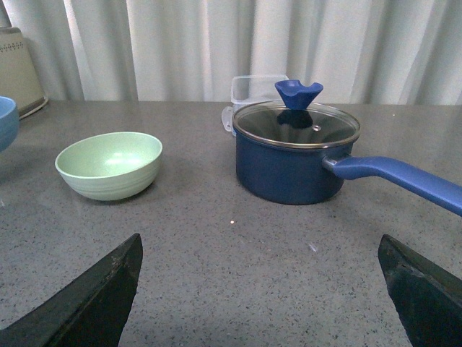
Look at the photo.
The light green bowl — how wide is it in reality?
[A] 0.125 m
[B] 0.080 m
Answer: A
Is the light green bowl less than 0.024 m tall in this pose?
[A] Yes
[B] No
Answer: B
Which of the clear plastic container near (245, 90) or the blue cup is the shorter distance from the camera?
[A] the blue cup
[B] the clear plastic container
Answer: A
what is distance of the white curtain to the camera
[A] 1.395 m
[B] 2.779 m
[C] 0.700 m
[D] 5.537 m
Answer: C
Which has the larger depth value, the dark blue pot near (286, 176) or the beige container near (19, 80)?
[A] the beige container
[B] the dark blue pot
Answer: A
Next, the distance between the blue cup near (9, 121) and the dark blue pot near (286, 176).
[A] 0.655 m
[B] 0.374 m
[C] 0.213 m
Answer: B
